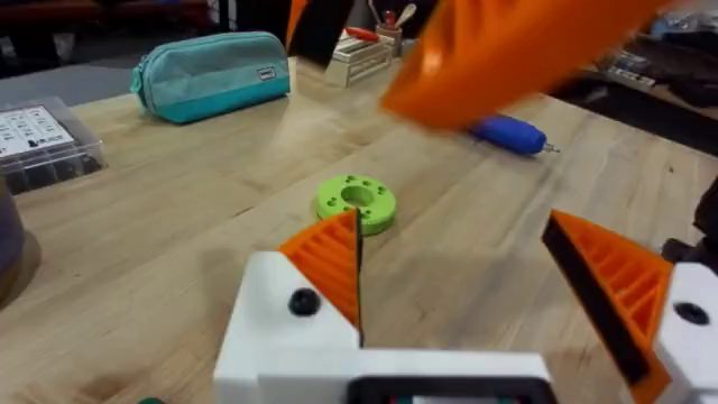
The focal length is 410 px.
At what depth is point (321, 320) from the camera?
14.3 cm

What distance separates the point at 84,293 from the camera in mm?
324

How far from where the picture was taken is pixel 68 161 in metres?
0.425

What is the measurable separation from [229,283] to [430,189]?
278 mm

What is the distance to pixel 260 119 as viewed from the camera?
1.971 feet

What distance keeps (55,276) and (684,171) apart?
87.4 centimetres

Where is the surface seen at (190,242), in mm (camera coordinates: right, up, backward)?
(-155, -35, -383)

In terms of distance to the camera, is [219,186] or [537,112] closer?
[219,186]

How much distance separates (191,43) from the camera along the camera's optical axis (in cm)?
54.1

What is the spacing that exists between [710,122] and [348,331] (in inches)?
49.17

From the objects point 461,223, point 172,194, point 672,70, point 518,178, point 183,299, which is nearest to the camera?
point 183,299

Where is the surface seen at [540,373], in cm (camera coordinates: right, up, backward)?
(5.3, -4.8, -11.7)

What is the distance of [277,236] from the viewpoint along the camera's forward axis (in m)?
0.408

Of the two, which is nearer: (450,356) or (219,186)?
(450,356)

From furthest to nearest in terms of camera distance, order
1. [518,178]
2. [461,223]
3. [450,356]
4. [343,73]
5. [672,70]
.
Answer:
[672,70] > [343,73] > [518,178] > [461,223] > [450,356]

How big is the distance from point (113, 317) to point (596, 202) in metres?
0.572

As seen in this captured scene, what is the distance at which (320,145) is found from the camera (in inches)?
22.29

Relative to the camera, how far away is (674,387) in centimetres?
9.9

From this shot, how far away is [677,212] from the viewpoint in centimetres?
56.4

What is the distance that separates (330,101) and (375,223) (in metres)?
0.333

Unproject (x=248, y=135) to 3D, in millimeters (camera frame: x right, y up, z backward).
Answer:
(-146, 97, -557)

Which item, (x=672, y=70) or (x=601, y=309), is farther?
(x=672, y=70)

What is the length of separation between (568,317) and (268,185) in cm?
33.7
